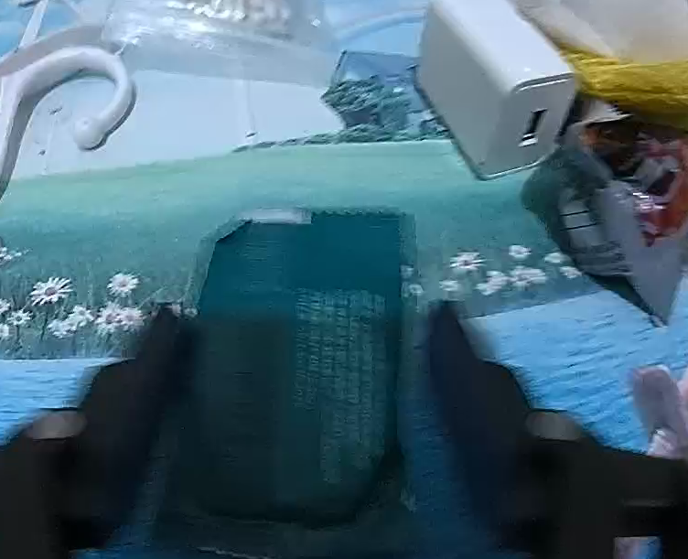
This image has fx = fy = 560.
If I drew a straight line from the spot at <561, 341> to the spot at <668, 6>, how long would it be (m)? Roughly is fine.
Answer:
approximately 0.10 m
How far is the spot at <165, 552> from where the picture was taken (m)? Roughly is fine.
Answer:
approximately 0.10 m
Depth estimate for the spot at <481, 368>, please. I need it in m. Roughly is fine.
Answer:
approximately 0.10 m
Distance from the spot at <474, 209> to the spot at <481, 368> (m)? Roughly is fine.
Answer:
approximately 0.07 m
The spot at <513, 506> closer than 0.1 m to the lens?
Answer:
yes
